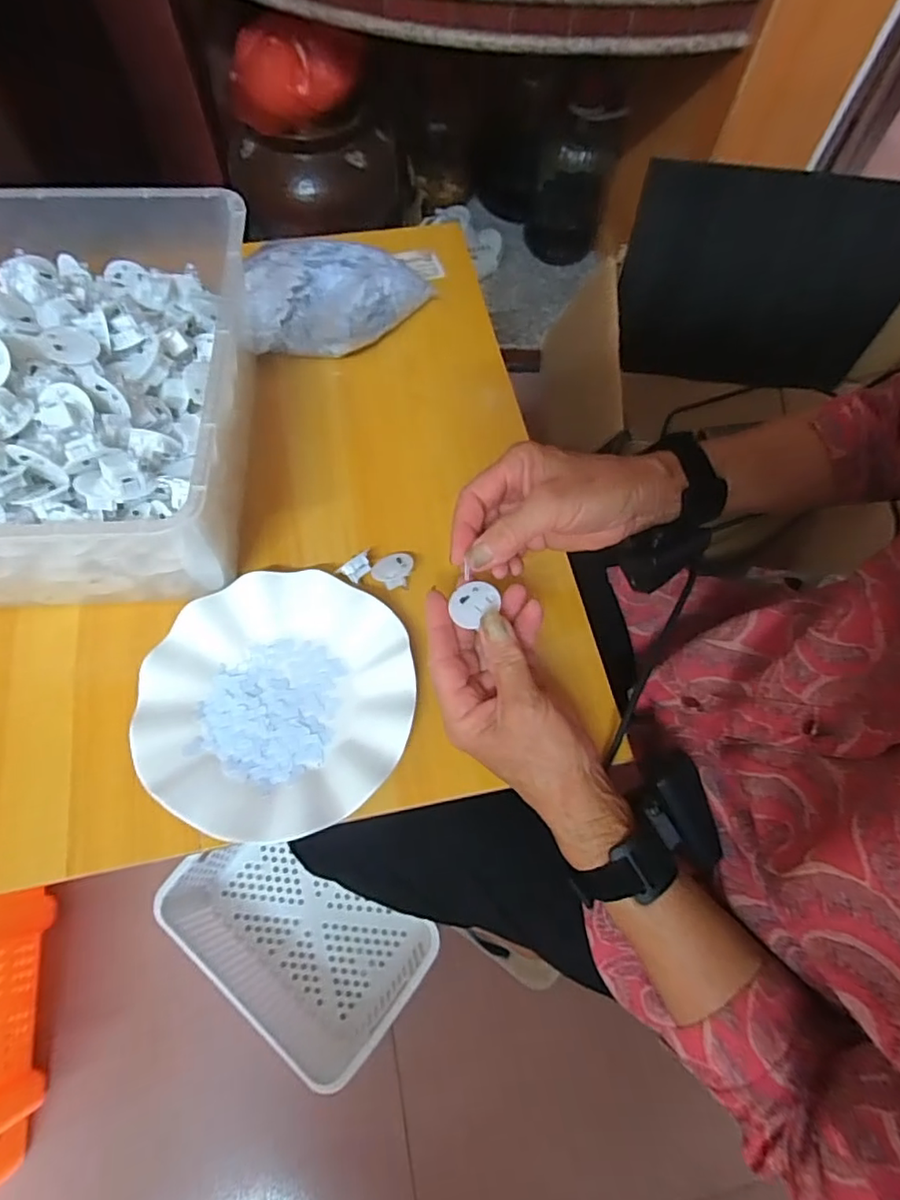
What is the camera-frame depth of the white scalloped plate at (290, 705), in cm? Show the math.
Edge pixels: (134, 707), (416, 705)
Actual size across the line of sight ≈ 19.8 cm
Apparent size = √((416 - 134)² + (707 - 705)²) = 282 px
Focal length ≈ 580 px
Distance = focal length · actual size / apparent size = 580 · 19.8 / 282 = 40.7 cm
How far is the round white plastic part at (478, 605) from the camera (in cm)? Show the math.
Edge pixels: (447, 606), (501, 606)
Actual size across the line of sight ≈ 3.4 cm
Apparent size = 501 - 447 = 54 px
Distance = focal length · actual size / apparent size = 580 · 3.4 / 54 = 36.5 cm
